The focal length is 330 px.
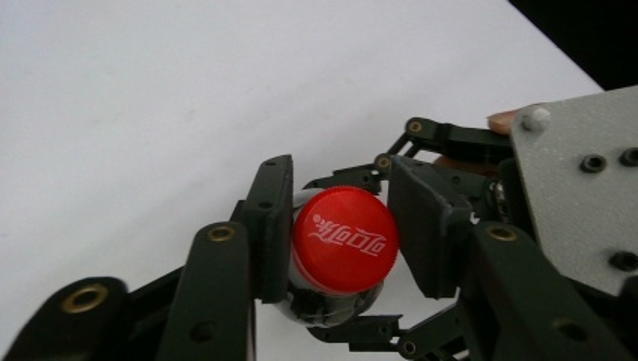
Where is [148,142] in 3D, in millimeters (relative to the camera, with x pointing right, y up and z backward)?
(-145, 33, -276)

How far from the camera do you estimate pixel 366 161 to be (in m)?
0.303

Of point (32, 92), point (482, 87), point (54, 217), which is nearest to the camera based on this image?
point (54, 217)

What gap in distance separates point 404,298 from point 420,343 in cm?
14.4

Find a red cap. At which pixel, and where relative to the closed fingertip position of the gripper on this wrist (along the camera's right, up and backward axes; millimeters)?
(345,239), offset (-2, -9, 21)

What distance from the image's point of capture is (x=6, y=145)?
25.7 cm

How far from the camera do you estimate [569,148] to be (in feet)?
0.277

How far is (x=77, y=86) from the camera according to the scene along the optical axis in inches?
11.01

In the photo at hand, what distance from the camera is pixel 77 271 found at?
24.0 cm

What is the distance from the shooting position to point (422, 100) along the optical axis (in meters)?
0.333

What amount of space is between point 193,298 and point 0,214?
0.934 ft

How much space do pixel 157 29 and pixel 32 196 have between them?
0.179 meters

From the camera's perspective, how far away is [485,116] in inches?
13.39

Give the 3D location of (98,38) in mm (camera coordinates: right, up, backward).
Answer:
(-201, 130, -295)

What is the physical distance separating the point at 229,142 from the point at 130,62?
118 millimetres

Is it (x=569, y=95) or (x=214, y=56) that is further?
(x=569, y=95)

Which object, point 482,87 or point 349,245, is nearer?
point 349,245

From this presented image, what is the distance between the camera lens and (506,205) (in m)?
0.127
